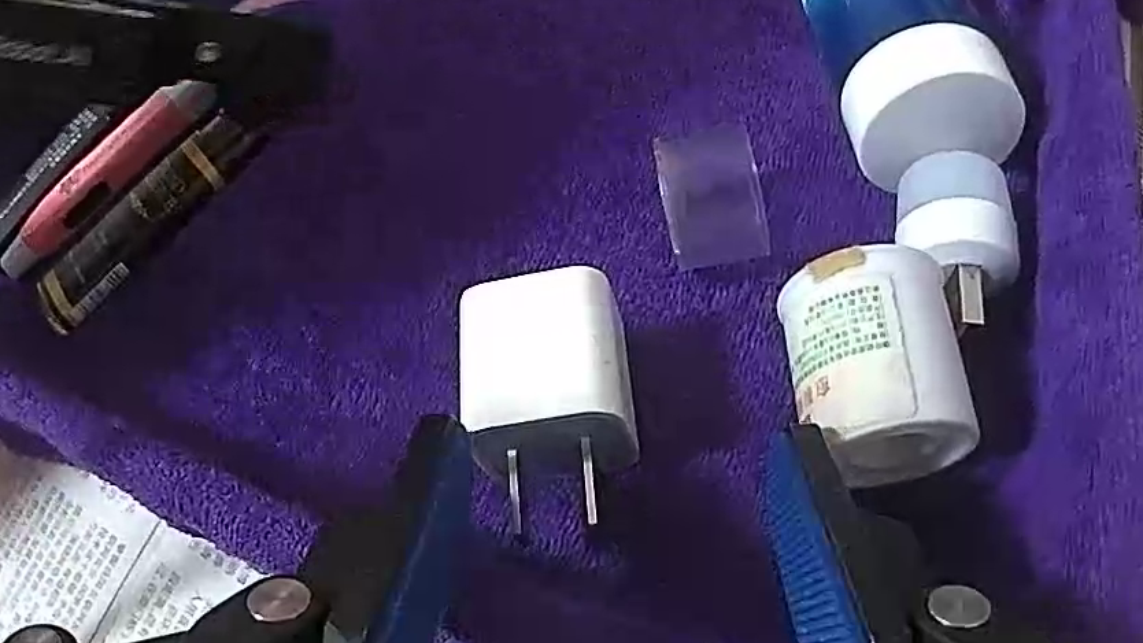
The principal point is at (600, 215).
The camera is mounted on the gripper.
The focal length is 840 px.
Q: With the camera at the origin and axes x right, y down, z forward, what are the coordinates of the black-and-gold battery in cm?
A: -12.6, -0.4, 20.2
